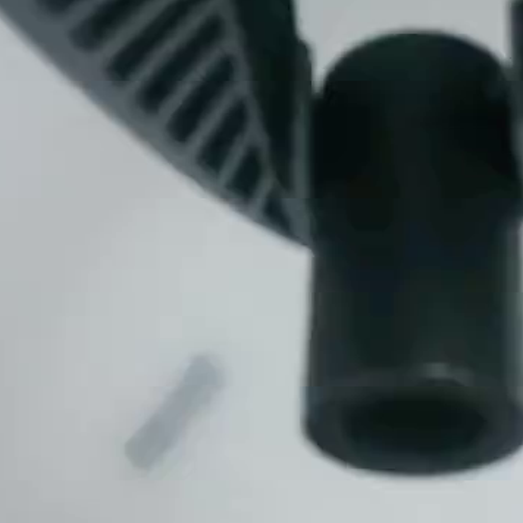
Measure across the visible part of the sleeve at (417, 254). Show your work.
True size: about 3.1 cm
Endpoints: (313, 254), (522, 254)
Apparent size = 522 - 313 = 209 px
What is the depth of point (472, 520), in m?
0.277
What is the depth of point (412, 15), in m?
0.248
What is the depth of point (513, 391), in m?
0.088
